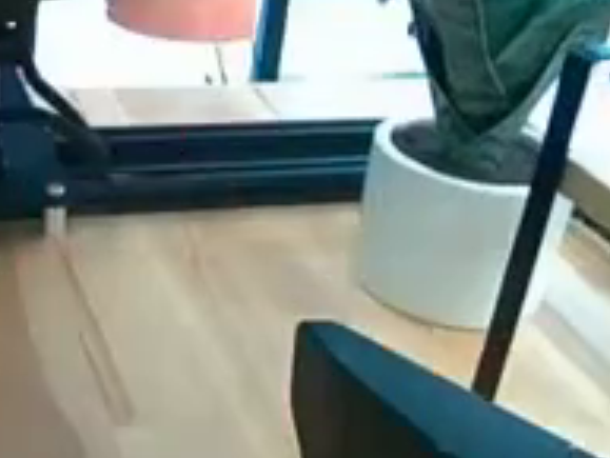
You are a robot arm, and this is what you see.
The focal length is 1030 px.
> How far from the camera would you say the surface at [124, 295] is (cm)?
The camera is 48.7 centimetres from the surface at [124, 295].
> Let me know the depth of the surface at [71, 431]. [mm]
It's roughly 397 millimetres from the lens.
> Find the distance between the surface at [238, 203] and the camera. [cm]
58.9 centimetres or so.
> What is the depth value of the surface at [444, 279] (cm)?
I'd say 50.8 centimetres.
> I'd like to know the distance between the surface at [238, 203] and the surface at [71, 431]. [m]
0.221 metres or so.
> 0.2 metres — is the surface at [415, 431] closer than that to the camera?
Yes.
